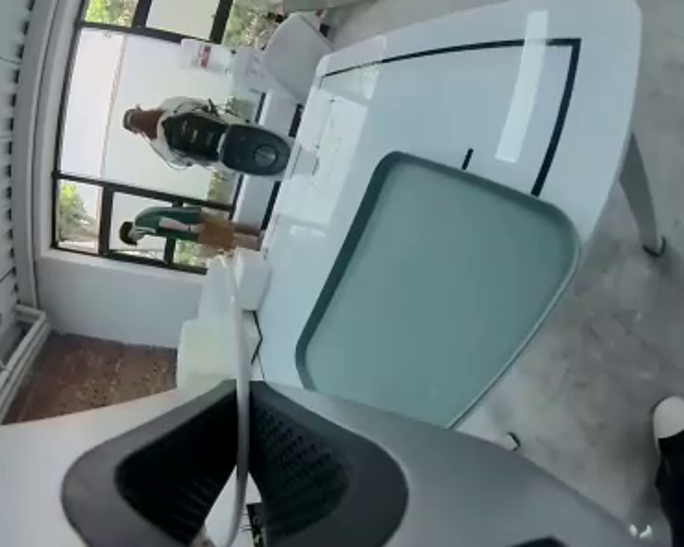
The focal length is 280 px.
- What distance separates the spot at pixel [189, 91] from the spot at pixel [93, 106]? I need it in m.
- approx. 1.10 meters
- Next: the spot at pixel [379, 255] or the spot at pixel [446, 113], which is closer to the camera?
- the spot at pixel [446, 113]
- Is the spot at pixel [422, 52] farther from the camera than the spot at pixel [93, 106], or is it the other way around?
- the spot at pixel [93, 106]
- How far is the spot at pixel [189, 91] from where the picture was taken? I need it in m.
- approx. 2.31 meters
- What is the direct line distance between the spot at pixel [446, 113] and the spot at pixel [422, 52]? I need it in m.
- approx. 0.11 meters
